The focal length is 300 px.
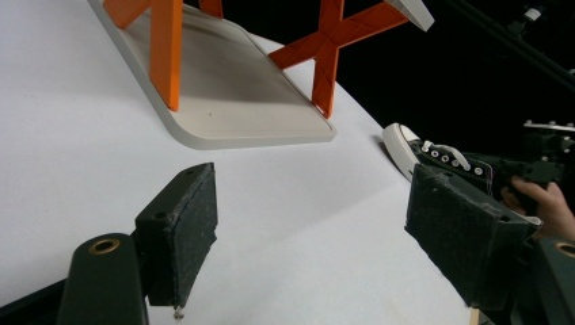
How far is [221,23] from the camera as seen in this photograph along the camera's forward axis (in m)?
0.437

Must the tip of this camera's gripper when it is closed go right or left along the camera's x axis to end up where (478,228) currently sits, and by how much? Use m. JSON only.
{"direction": "right", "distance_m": 0.039}

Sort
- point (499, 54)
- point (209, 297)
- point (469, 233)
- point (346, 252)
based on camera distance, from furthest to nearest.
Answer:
point (499, 54) → point (346, 252) → point (209, 297) → point (469, 233)

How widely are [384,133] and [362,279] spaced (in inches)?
12.58

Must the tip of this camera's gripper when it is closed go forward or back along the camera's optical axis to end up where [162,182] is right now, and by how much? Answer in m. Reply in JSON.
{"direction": "forward", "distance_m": 0.070}

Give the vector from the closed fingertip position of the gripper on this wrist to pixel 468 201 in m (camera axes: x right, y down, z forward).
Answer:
(0.038, 0.003, -0.036)

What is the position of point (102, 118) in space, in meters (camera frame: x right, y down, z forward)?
(-0.121, -0.029, 0.192)

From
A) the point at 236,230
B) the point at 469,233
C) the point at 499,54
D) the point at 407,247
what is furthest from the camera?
the point at 499,54

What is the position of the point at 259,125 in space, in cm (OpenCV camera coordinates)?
(-2.7, -3.7, 28.9)

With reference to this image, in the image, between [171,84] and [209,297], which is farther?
[171,84]

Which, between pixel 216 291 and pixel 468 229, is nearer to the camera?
pixel 468 229

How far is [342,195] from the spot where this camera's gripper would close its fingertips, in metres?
0.198

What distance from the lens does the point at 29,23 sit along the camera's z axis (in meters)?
0.214

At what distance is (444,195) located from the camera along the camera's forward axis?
8.6 cm

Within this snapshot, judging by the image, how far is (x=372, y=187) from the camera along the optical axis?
1.180ft

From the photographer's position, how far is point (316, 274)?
0.672 feet

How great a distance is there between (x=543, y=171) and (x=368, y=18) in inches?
13.25

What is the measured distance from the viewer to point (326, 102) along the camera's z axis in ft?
1.317

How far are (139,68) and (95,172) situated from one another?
112 millimetres

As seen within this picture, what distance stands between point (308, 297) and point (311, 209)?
0.272 feet

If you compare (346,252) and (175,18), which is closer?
(175,18)

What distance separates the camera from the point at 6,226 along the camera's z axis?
0.398ft

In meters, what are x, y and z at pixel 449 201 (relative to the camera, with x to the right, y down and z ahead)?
(0.046, 0.011, 0.084)

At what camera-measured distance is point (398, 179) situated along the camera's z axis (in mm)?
436

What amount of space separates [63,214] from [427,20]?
0.340 metres

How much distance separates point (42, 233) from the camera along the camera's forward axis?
0.127m

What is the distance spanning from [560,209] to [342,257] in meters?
0.407
